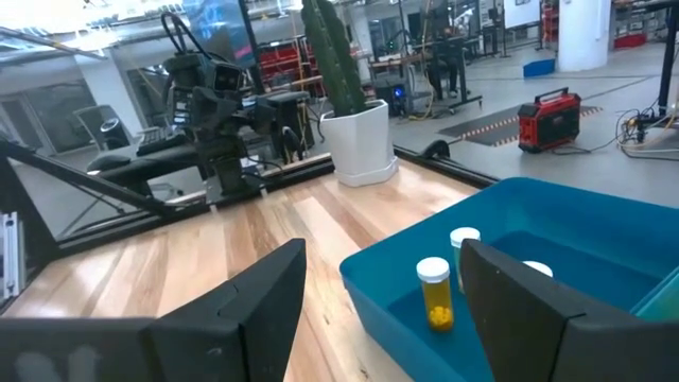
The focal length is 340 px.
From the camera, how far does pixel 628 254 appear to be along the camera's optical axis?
31.9cm

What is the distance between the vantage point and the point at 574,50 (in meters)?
3.96

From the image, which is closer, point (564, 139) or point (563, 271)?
point (563, 271)

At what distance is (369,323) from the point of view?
0.29m

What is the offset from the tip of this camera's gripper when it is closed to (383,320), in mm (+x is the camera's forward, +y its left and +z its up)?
(145, -18, -77)

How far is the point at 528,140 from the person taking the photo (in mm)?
2576

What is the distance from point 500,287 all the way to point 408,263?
0.937 ft

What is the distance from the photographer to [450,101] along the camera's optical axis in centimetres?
409.0

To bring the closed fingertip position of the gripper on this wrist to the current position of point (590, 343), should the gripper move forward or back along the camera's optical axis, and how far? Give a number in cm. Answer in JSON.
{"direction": "back", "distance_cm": 5.4}

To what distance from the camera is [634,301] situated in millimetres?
281

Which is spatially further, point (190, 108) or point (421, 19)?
point (421, 19)

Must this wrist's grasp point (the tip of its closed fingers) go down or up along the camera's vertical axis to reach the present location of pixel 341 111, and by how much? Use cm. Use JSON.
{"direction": "up", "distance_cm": 16.6}

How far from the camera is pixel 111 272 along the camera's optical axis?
0.53 metres

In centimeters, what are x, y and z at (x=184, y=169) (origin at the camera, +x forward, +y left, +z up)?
(114.9, 54.0, 7.6)

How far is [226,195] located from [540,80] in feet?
15.20

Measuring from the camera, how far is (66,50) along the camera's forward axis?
326.8 cm

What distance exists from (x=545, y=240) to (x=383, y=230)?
191 mm

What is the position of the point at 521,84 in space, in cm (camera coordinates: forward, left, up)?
(418.9, -216.8, 132.2)

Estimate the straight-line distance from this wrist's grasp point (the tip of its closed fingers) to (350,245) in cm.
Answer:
34.1

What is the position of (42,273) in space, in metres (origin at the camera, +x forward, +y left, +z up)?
(0.594, 0.529, -0.142)

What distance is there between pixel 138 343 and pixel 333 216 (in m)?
0.50

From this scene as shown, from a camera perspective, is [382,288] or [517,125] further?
[517,125]

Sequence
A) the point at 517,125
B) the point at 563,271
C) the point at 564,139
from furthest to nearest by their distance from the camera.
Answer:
1. the point at 517,125
2. the point at 564,139
3. the point at 563,271

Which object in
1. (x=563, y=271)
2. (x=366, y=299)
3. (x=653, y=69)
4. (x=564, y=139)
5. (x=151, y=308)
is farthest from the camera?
(x=653, y=69)

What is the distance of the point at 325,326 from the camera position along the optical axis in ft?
1.06

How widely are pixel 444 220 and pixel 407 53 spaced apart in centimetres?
382.5

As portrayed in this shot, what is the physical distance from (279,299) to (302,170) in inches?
27.44
